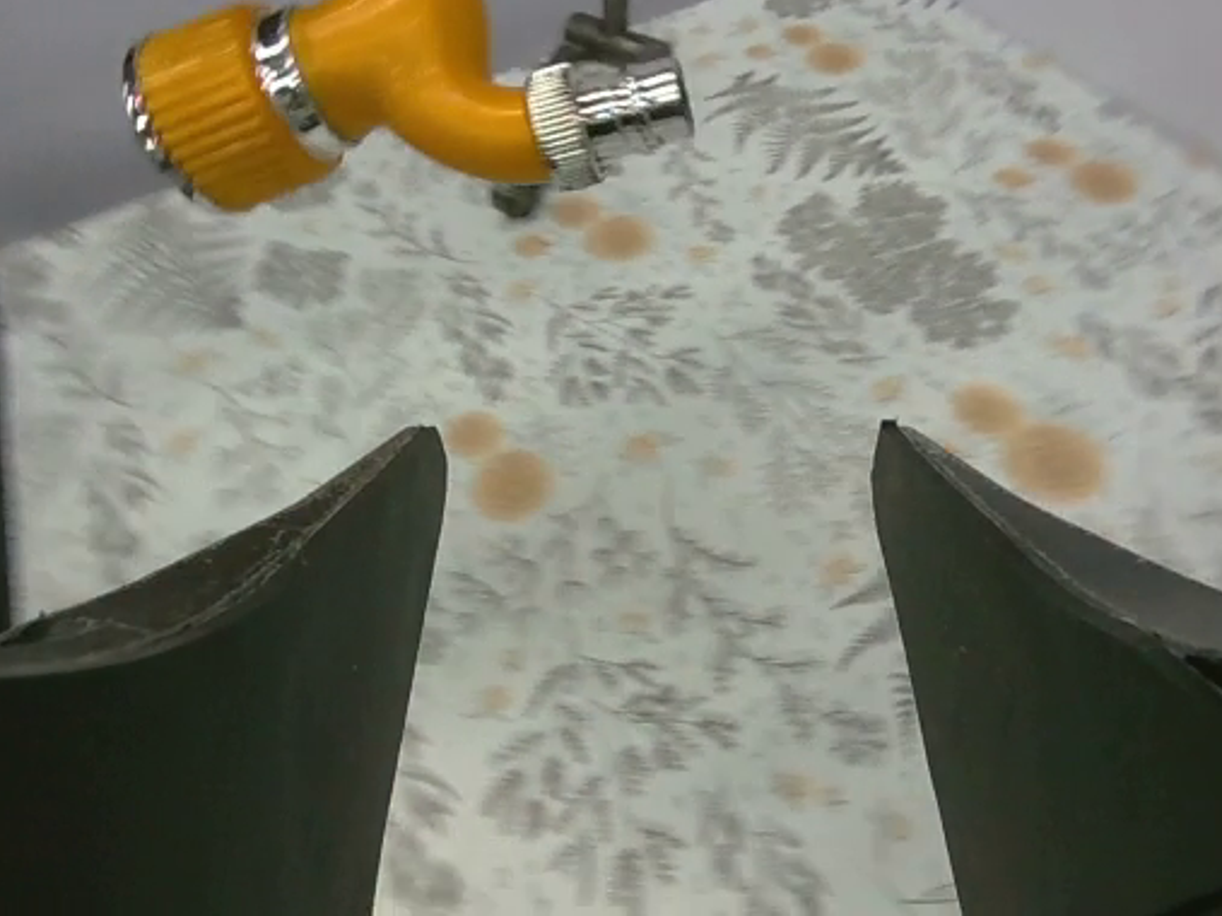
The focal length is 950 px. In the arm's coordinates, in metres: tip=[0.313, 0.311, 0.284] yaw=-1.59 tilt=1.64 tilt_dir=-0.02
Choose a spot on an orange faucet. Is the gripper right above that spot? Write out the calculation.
Orange faucet: pixel (249, 97)
Going straight down, the gripper lands at: (686, 891)
Offset right in the image ~ -0.075 m
Offset up in the image ~ 0.064 m
Image right, in the arm's axes = (cos(yaw), sin(yaw)) = (cos(-1.59), sin(-1.59)) = (-0.019, -1.000)
Image up, in the arm's axes = (-sin(yaw), cos(yaw)) = (1.000, -0.019)
Move = offset right * image right + offset up * image up = -0.075 * (-0.019, -1.000) + 0.064 * (1.000, -0.019) = (0.065, 0.074) m
New position = tip + move = (0.313, 0.311) + (0.065, 0.074) = (0.378, 0.385) m
Distance to move = sqrt(0.065**2 + 0.074**2) = 0.098 m
Lined up (within 0.02 m)? 0.098 >= 0.02, so no
